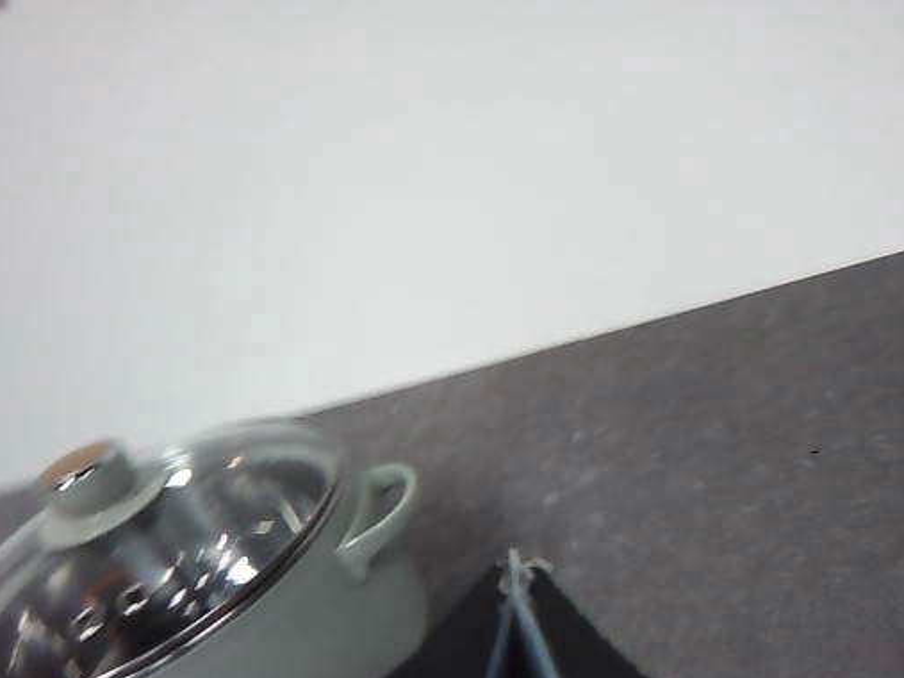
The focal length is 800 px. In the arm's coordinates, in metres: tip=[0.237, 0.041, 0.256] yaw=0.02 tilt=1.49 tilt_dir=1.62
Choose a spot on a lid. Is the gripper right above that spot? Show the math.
Lid: at (141, 553)
Where the gripper would land: below the image
Error right in the image ~ -0.273 m
Error up in the image ~ 0.289 m
Image right, in the arm's axes = (cos(yaw), sin(yaw)) = (cos(0.02), sin(0.02)) = (1.000, 0.020)
Image up, in the arm's axes = (-sin(yaw), cos(yaw)) = (-0.020, 1.000)
Move = error right * image right + error up * image up = -0.273 * (1.000, 0.020) + 0.289 * (-0.020, 1.000) = (-0.279, 0.284) m
Target = tip + move = (0.237, 0.041) + (-0.279, 0.284) = (-0.042, 0.325) m
Length of the move = sqrt((-0.279)**2 + 0.284**2) = 0.398 m
Lined up (within 0.02 m)? 0.398 >= 0.02, so no
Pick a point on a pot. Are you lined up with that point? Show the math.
Pot: at (197, 596)
Where the gripper would land: below the image
Error right in the image ~ -0.258 m
Error up in the image ~ 0.290 m
Image right, in the arm's axes = (cos(yaw), sin(yaw)) = (cos(0.02), sin(0.02)) = (1.000, 0.020)
Image up, in the arm's axes = (-sin(yaw), cos(yaw)) = (-0.020, 1.000)
Move = error right * image right + error up * image up = -0.258 * (1.000, 0.020) + 0.290 * (-0.020, 1.000) = (-0.264, 0.285) m
Target = tip + move = (0.237, 0.041) + (-0.264, 0.285) = (-0.027, 0.326) m
Length of the move = sqrt((-0.264)**2 + 0.285**2) = 0.388 m
Lined up (within 0.02 m)? 0.388 >= 0.02, so no
